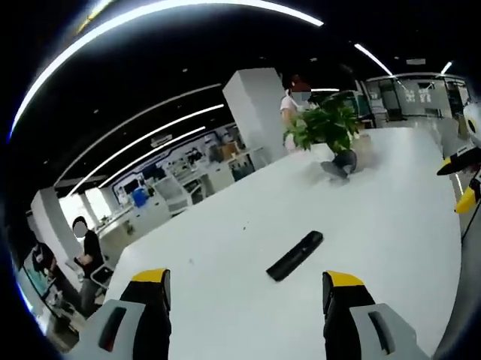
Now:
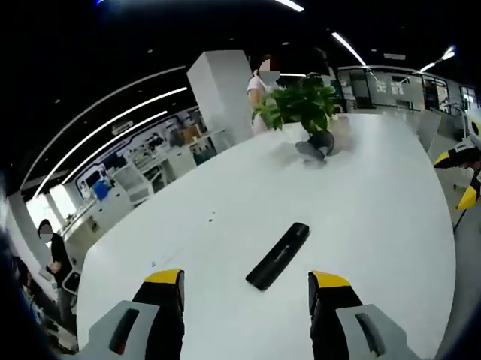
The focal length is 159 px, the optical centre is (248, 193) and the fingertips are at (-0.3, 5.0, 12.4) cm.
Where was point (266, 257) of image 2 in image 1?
[284, 256]
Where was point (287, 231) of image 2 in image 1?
[304, 237]
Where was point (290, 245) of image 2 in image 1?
[306, 248]
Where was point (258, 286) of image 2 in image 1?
[277, 278]
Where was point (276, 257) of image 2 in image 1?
[294, 257]
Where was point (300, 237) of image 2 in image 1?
[315, 242]
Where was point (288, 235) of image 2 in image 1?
[306, 241]
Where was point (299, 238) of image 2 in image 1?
[314, 243]
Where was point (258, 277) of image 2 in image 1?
[278, 271]
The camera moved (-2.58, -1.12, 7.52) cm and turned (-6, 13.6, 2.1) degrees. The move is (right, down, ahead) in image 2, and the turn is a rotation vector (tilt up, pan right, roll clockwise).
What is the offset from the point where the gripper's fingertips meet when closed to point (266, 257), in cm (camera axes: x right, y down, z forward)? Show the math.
Same point in image 1: (284, 256)
Lens distortion: too large to triangulate
Depth by eye ≈ 26.0 cm
Right of the camera ≈ 3.0 cm
Down from the camera ≈ 11.2 cm
Offset = (right, down, depth) - fingertips = (3.0, 11.2, 26.0) - (-0.3, 5.0, 12.4) = (3.3, 6.2, 13.6) cm
Between the fingers? no
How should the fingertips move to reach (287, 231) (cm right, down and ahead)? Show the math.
Same point in image 1: (304, 237)
Lens distortion: too large to triangulate
Depth by eye ≈ 29.3 cm
Right of the camera ≈ 7.4 cm
Down from the camera ≈ 7.4 cm
Offset = (right, down, depth) - fingertips = (7.4, 7.4, 29.3) - (-0.3, 5.0, 12.4) = (7.7, 2.4, 16.9) cm
Between the fingers? no
